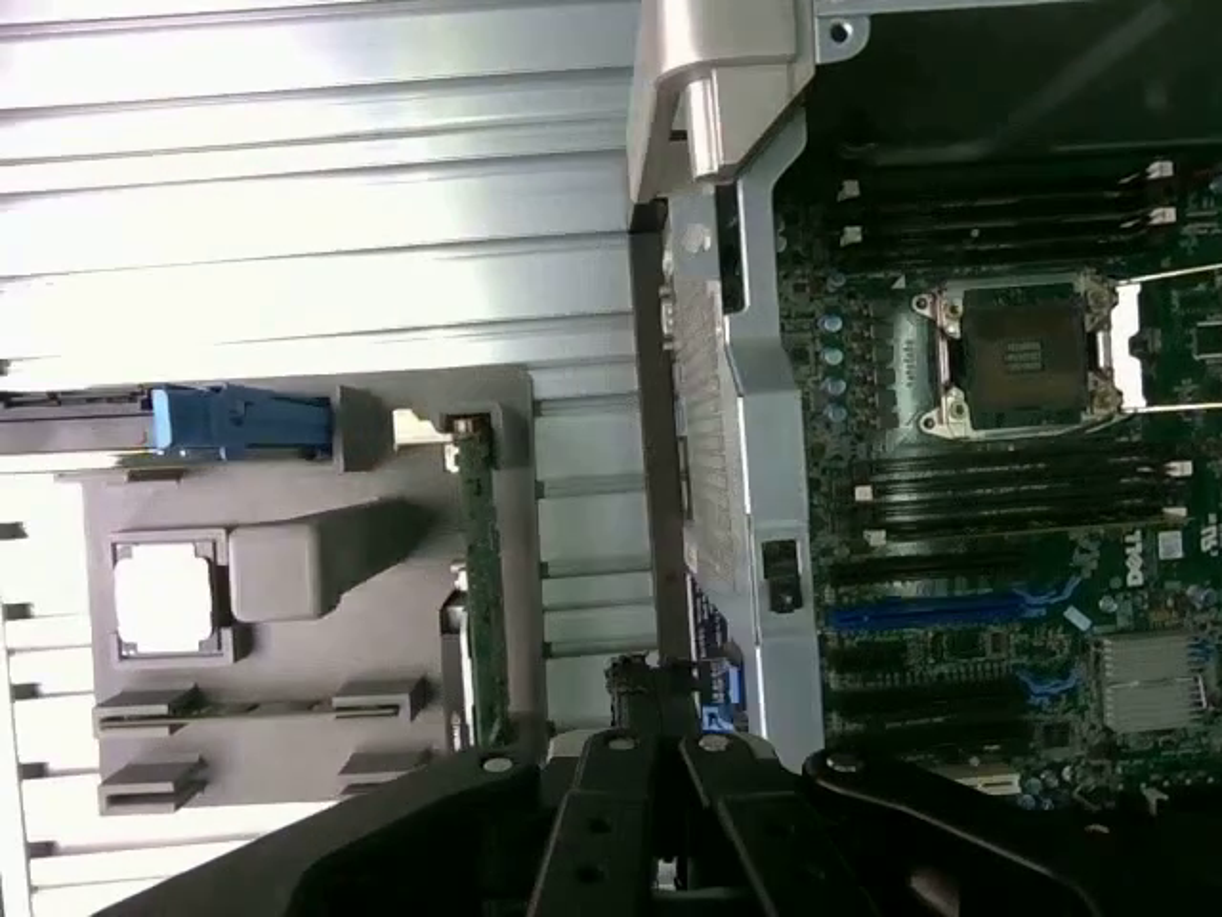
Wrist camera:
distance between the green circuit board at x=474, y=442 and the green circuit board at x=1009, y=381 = 0.250 meters
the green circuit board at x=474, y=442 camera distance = 0.302 meters
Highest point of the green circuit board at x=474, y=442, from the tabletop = 0.072 meters
